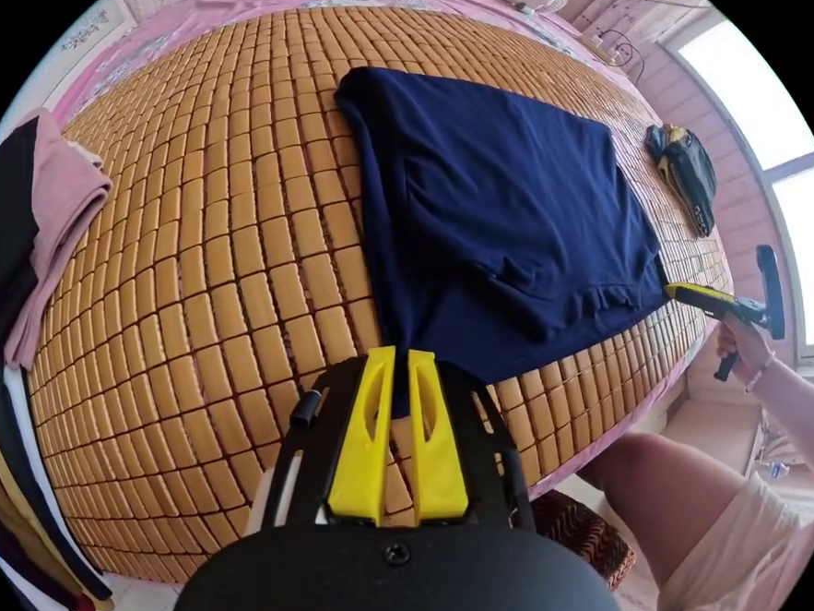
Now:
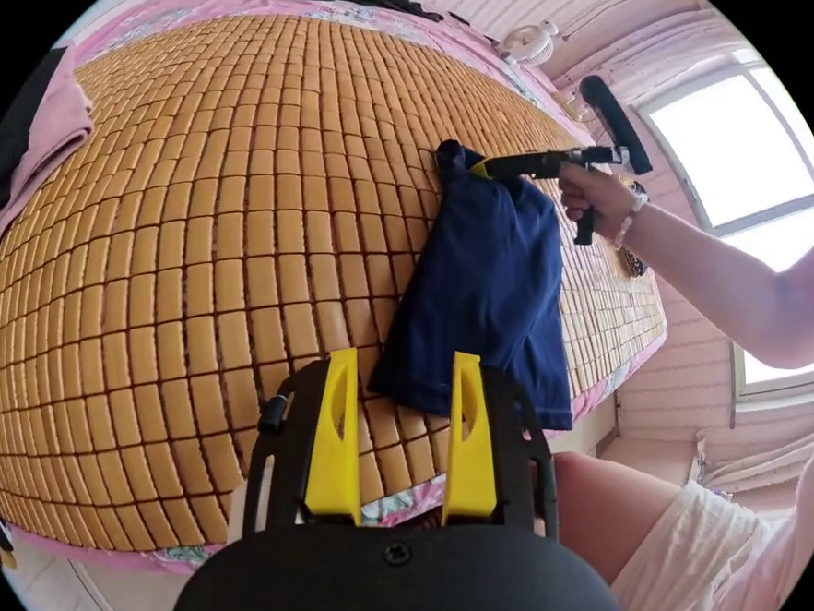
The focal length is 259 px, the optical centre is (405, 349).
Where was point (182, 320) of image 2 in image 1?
[288, 373]
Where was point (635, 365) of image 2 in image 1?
[707, 334]
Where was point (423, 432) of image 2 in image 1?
[531, 441]
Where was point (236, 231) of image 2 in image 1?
[323, 267]
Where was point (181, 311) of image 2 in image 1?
[284, 364]
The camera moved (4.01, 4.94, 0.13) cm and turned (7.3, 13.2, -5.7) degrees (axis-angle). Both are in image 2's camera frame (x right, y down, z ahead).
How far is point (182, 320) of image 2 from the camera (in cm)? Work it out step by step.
In image 1: (288, 373)
Lens distortion: too large to triangulate
Depth ≈ 14.9 cm
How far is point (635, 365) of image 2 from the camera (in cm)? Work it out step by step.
In image 1: (707, 334)
Lens distortion: too large to triangulate
Depth ≈ 54.6 cm
